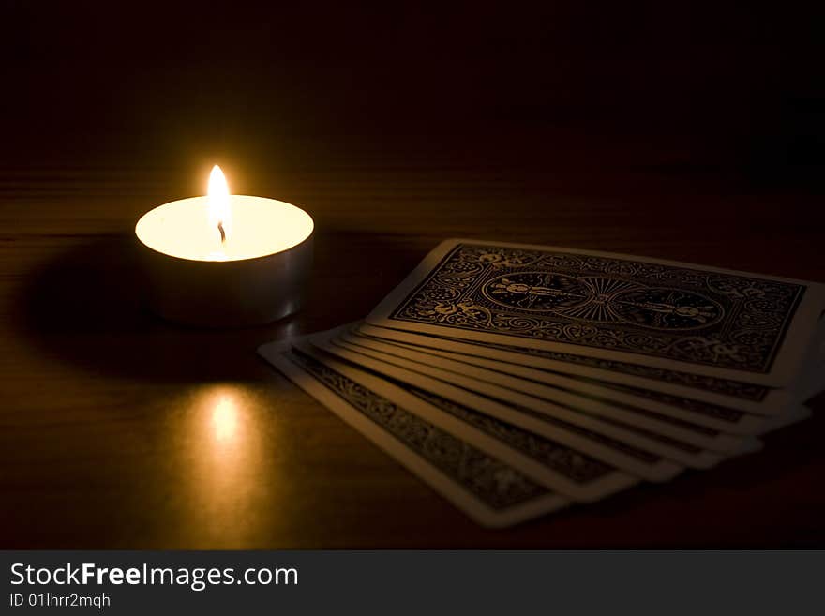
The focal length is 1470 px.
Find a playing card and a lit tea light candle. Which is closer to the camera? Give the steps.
Playing card: pixel (606, 372), depth ≈ 28.8 cm
Lit tea light candle: pixel (225, 257), depth ≈ 33.0 cm
Comparison: 28.8 < 33.0
Closer to the camera: playing card
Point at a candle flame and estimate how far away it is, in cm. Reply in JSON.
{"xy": [219, 203], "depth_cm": 32.9}
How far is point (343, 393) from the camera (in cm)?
28.7
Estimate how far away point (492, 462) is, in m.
0.265
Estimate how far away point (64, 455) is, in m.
0.270
